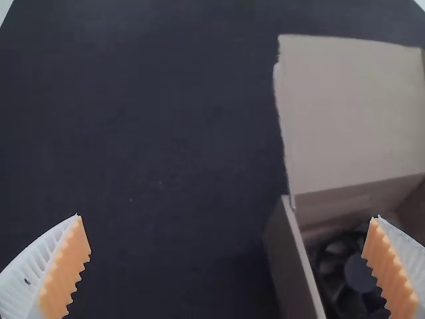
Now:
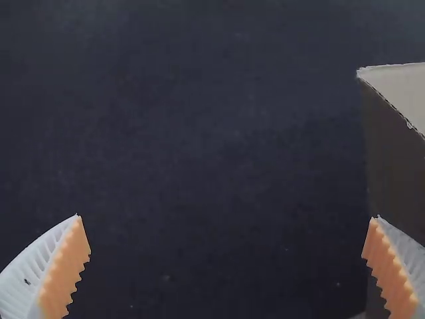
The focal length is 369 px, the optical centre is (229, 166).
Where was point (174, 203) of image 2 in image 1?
[174, 139]
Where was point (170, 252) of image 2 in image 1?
[165, 168]
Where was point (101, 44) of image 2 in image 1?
[132, 34]
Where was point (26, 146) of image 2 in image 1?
[68, 93]
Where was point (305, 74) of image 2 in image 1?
hidden
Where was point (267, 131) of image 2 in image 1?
[246, 103]
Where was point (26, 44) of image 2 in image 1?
[71, 26]
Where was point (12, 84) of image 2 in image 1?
[59, 51]
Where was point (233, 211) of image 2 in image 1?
[214, 148]
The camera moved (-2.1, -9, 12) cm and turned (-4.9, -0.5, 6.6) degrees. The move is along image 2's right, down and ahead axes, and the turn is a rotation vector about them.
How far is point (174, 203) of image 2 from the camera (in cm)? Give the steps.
Match in image 1: (174, 139)
Lens distortion: small
Corrected for the turn = (174, 139) rotated by (4.9, 0.5, -6.6) degrees = (172, 114)
Shift in y = 114 - 203 = -89 px
Pixels from centre = 114 - 166 = -52 px
Depth = (focal length · move down - pixels from centre · move ahead) / shift = (369 · (-9) - (-52) · 12) / (-89) = (-3321 - (-624)) / (-89) = -2697 / (-89) = 30.3 cm
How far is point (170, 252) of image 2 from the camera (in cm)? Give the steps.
Match in image 1: (165, 168)
Lens distortion: small
Corrected for the turn = (165, 168) rotated by (4.9, 0.5, -6.6) degrees = (167, 144)
Shift in y = 144 - 252 = -108 px
Pixels from centre = 144 - 166 = -22 px
Depth = (focal length · move down - pixels from centre · move ahead) / shift = (369 · (-9) - (-22) · 12) / (-108) = (-3321 - (-264)) / (-108) = -3057 / (-108) = 28.3 cm
